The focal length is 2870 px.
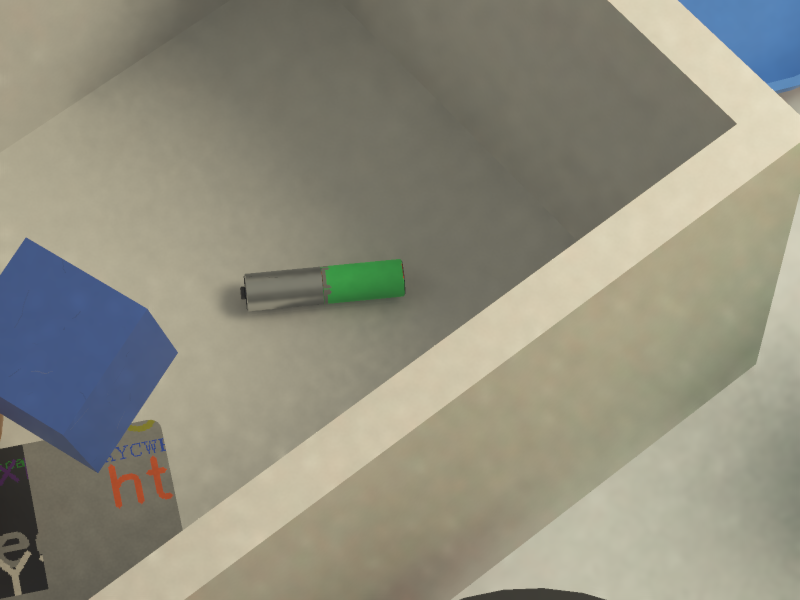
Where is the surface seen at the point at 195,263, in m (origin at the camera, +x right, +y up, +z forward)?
(-0.057, 0.010, 0.804)

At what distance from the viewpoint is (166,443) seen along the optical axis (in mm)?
777

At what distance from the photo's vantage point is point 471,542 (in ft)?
2.415

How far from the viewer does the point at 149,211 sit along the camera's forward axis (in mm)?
812

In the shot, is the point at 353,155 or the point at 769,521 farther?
the point at 353,155

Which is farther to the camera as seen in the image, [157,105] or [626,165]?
[157,105]

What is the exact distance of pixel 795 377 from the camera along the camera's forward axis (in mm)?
792

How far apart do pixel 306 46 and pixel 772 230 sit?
0.588 feet

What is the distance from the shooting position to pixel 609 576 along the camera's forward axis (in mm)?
763

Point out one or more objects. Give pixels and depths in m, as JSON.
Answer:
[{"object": "cube", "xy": [74, 355], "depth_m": 0.691}]

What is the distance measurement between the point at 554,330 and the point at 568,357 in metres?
0.021

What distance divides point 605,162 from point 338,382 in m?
0.096

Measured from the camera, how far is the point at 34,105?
2.676 ft

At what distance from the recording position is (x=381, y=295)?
79.4cm

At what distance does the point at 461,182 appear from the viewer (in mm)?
818

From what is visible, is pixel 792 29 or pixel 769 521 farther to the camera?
pixel 792 29

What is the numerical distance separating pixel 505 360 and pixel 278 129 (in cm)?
18.9

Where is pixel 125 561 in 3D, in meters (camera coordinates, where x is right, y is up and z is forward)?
(-0.073, -0.069, 0.759)
